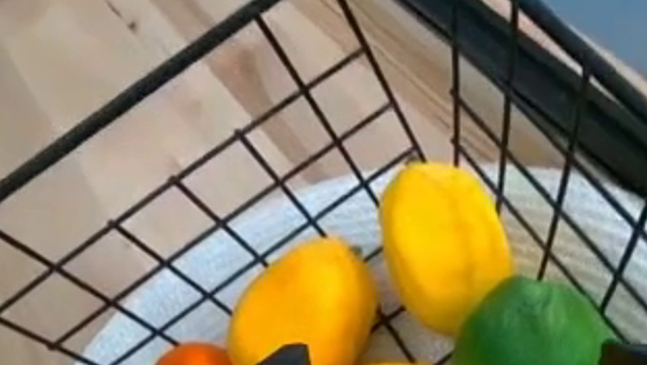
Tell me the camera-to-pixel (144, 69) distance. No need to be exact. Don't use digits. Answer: Forty centimetres
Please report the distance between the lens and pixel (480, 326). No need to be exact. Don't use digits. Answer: Twenty centimetres
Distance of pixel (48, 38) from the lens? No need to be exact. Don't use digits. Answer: Forty-four centimetres
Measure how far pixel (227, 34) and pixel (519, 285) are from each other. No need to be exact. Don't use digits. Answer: Twelve centimetres
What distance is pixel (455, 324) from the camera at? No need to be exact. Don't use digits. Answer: Twenty-three centimetres
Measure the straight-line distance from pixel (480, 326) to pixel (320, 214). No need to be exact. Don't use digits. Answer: Ten centimetres
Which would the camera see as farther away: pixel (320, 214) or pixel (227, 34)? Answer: Pixel (320, 214)
